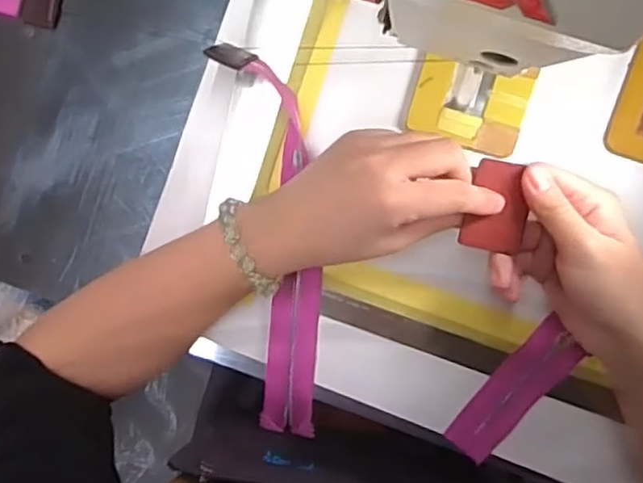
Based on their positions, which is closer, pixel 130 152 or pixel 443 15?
pixel 443 15

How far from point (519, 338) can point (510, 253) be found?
0.240 feet

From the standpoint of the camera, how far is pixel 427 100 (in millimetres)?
415

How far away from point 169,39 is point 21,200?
0.15m

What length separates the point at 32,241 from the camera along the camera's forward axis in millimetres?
439

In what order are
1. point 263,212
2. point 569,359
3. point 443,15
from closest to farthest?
1. point 443,15
2. point 263,212
3. point 569,359

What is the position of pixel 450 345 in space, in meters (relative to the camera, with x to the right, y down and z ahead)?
(0.086, 0.069, 0.433)

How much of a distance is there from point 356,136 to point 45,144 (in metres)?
0.23

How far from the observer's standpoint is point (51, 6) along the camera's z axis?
43.1 centimetres

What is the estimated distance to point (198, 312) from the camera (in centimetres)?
38.1

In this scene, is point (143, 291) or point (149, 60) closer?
point (143, 291)

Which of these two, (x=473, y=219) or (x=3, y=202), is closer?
(x=473, y=219)

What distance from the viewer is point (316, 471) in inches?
15.83

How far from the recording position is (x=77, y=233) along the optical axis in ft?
1.43

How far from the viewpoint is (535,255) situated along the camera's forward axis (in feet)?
1.30

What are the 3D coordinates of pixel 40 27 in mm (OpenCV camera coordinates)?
(-195, -148, 432)

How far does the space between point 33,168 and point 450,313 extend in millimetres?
304

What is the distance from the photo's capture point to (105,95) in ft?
1.43

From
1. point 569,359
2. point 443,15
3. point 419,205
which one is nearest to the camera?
point 443,15

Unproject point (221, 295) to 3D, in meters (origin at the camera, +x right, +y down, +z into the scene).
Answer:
(-0.060, 0.032, 0.383)

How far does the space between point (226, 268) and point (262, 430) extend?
13.2 cm

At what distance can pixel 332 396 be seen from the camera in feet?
1.43

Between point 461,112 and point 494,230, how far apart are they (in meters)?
0.09
